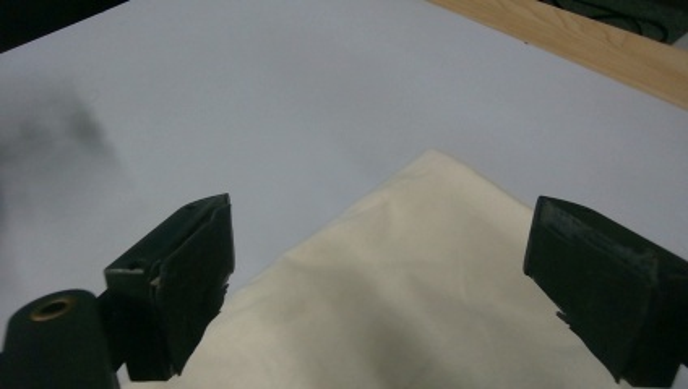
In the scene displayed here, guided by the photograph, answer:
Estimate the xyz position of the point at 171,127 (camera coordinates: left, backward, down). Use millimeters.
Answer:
(138, -282, -55)

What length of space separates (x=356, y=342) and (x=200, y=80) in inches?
10.34

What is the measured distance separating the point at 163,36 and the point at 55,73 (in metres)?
0.111

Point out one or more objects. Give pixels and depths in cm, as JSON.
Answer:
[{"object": "wooden strip", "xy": [584, 44], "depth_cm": 31.0}]

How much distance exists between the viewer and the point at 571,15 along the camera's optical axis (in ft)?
1.101

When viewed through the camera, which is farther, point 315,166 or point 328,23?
point 328,23

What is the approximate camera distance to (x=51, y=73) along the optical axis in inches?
13.93

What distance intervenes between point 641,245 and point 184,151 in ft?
0.876

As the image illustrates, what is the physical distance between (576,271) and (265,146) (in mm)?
215

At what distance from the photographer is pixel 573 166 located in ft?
0.704

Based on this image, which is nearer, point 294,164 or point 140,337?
point 140,337

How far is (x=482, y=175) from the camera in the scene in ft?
0.715

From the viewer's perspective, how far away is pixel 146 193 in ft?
0.800

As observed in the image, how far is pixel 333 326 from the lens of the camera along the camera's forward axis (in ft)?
0.583

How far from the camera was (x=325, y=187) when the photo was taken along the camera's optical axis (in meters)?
0.228

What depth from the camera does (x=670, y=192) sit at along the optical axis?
19.8 centimetres

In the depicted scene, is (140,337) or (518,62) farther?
(518,62)

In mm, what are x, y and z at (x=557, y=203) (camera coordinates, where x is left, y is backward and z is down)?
(-52, -84, 2)
